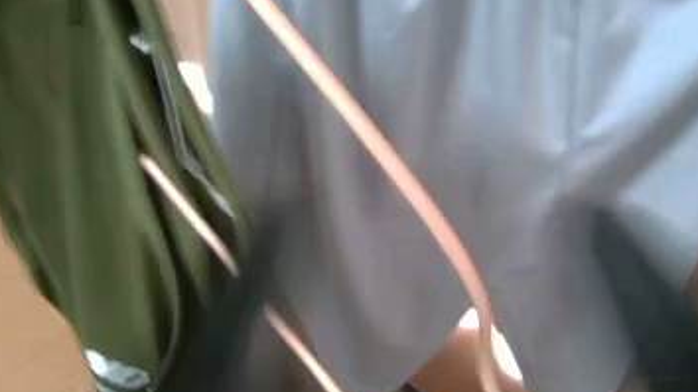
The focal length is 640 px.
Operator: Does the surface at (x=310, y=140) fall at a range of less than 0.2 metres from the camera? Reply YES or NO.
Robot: NO
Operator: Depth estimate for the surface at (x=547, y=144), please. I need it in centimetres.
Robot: Approximately 54.8 centimetres.
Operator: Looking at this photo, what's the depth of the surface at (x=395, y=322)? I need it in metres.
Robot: I'd estimate 0.688 metres.
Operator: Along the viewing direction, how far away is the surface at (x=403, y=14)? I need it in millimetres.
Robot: It's 474 millimetres away.
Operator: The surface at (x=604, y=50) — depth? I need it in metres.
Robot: Roughly 0.483 metres from the viewpoint.
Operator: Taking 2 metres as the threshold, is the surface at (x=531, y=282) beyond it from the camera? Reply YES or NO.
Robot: NO
